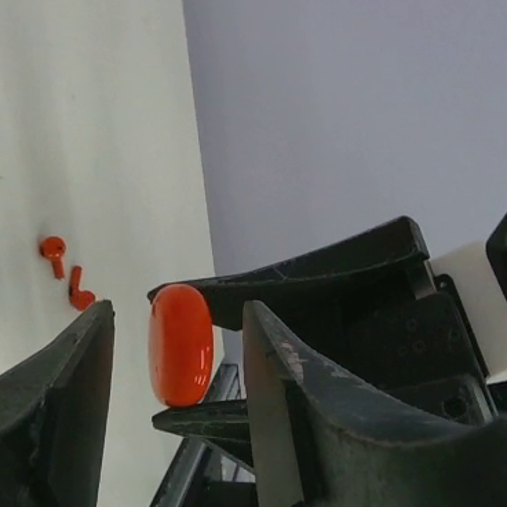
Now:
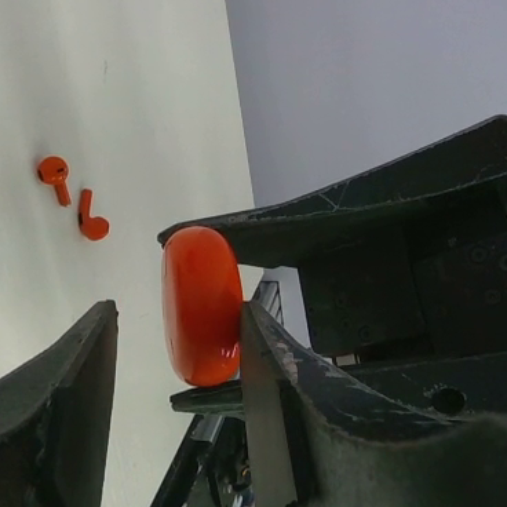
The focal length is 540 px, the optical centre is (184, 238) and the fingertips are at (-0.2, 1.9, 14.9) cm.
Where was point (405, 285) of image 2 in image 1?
[344, 343]
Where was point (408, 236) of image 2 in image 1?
[343, 307]
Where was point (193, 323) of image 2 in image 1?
[175, 356]
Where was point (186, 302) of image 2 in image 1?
[170, 340]
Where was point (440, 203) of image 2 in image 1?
[363, 279]
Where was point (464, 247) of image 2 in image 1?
[383, 314]
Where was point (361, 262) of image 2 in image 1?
[310, 324]
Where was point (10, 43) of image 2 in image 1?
[25, 143]
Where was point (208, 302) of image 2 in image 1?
[187, 341]
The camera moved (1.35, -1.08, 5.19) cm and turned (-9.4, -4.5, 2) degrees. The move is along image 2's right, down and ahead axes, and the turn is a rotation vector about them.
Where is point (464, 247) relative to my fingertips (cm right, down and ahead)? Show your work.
Same point in image 1: (383, 314)
Lens distortion: small, but the point shifts too little to triangulate reliably
Depth ≈ 18.0 cm
Right of the camera = (x − centre x) × depth ÷ focal length = (464 − 184) × 18.0 ÷ 540 = 9.3 cm
Down from the camera = (y − centre y) × depth ÷ focal length = (247 − 238) × 18.0 ÷ 540 = 0.3 cm
Offset = (right, down, depth) − fingertips = (9.3, 0.3, 18.0) − (-0.2, 1.9, 14.9) = (9.5, -1.6, 3.1) cm
Between the fingers? no
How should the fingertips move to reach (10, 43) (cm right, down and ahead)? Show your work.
Same point in image 1: (25, 143)
Lens distortion: small
Corrected for the turn = (25, 143) rotated by (9.4, 4.5, -2) degrees = (60, 56)
Shift in x = 60 − 10 = 50 px
Pixels from centre = 60 − 184 = -124 px
Depth = (focal length × move right − pixels from centre × move ahead) ÷ shift = (540 × 1.35 − (-124) × 5.19) ÷ 50 = (729 − (-643.56)) ÷ 50 = 1372.56 ÷ 50 = 27.5 cm
Right of the camera = (x − centre x) × depth ÷ focal length = (10 − 184) × 27.5 ÷ 540 = -8.9 cm
Down from the camera = (y − centre y) × depth ÷ focal length = (43 − 238) × 27.5 ÷ 540 = -9.9 cm
Offset = (right, down, depth) − fingertips = (-8.9, -9.9, 27.5) − (-0.2, 1.9, 14.9) = (-8.7, -11.8, 12.6) cm
Between the fingers? no
